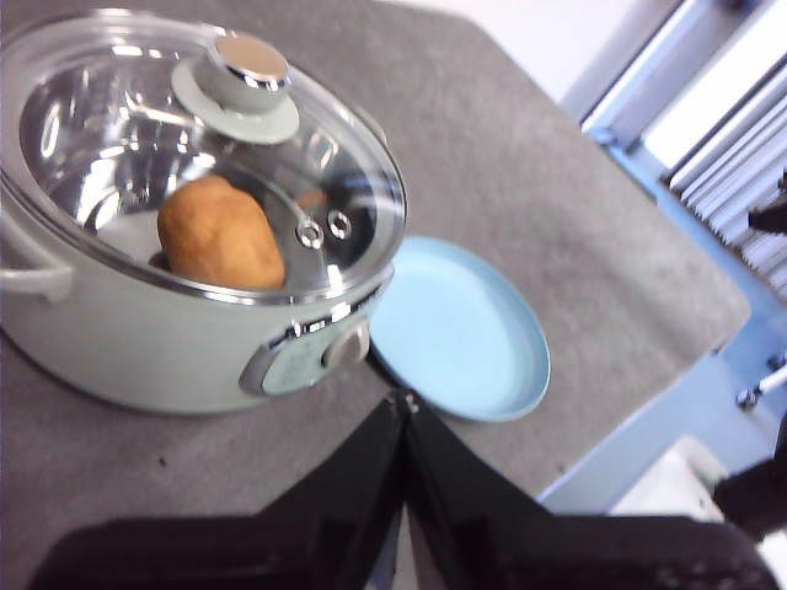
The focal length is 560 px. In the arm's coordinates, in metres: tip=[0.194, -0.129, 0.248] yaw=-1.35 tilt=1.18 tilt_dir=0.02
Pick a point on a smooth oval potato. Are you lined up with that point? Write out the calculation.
Smooth oval potato: at (219, 235)
Where the gripper would land if lowered vertically: below the image
Gap right in the image: about -0.055 m
Gap up in the image: about 0.185 m
Image right, in the arm's axes = (cos(yaw), sin(yaw)) = (cos(-1.35), sin(-1.35)) = (0.219, -0.976)
Image up, in the arm's axes = (-sin(yaw), cos(yaw)) = (0.976, 0.219)
Move = gap right * image right + gap up * image up = -0.055 * (0.219, -0.976) + 0.185 * (0.976, 0.219) = (0.169, 0.094) m
Goal = tip + move = (0.194, -0.129) + (0.169, 0.094) = (0.363, -0.035) m
Length of the move = sqrt(0.169^2 + 0.094^2) = 0.193 m
Lined up (within 0.02 m)? 0.193 >= 0.02, so no
